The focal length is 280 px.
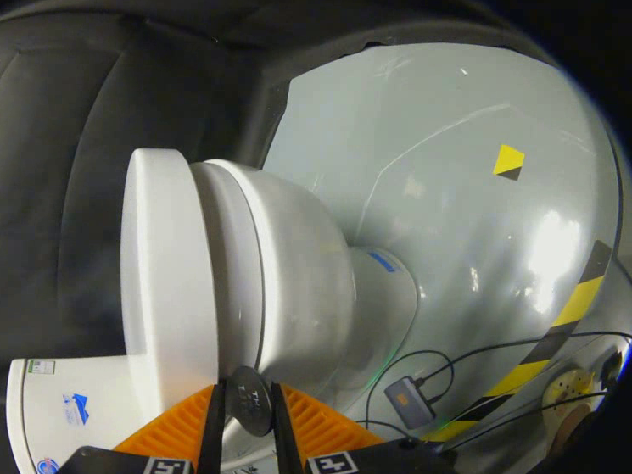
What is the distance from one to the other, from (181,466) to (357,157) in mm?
575

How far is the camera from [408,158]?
448mm

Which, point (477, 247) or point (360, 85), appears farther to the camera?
point (360, 85)

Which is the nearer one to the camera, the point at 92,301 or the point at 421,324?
the point at 421,324

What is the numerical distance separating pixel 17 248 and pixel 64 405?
21.55 inches

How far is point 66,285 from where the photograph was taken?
574 mm

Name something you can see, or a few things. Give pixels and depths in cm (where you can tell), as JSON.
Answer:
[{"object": "small grey box", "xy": [410, 404], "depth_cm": 32.7}, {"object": "small yellow marker", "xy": [508, 161]}, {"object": "small dark round disc", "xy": [248, 398]}, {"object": "glossy grey floor", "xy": [459, 235], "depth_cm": 35.1}, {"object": "tank", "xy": [69, 412], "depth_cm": 23.3}]

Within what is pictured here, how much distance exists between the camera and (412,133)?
444mm

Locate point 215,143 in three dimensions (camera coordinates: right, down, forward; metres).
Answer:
(-0.290, -0.340, 0.777)

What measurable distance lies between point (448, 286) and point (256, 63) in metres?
0.91

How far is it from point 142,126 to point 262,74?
453 mm

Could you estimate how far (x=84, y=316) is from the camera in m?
0.64

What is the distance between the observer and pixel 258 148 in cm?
89.1

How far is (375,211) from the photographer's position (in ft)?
1.60

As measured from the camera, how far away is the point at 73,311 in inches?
23.84

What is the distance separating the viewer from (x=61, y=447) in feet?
0.51

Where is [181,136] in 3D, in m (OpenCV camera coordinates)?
(-0.364, -0.354, 0.697)
